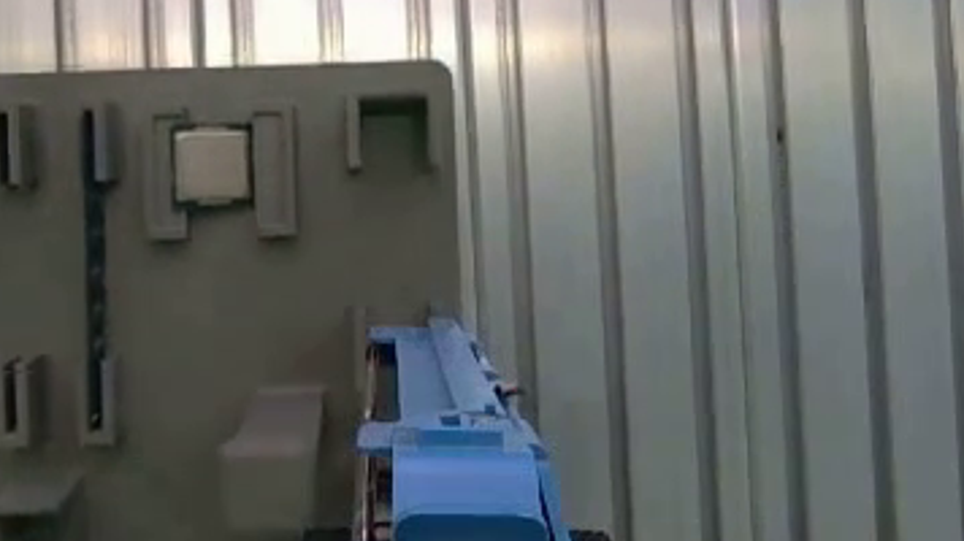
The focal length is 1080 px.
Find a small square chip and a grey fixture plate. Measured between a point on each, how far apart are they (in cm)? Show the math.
Small square chip: pixel (204, 166), depth ≈ 46.6 cm
Grey fixture plate: pixel (228, 293), depth ≈ 47.3 cm
Difference across the image ≈ 5.7 cm
Depth difference = 47.3 - 46.6 = 0.7 cm
Distance = √(difference across the image² + depth difference²) = √(5.7² + 0.7²) = 5.7 cm
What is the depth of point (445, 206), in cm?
47.7
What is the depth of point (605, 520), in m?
0.482
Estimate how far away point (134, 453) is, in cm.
47.1
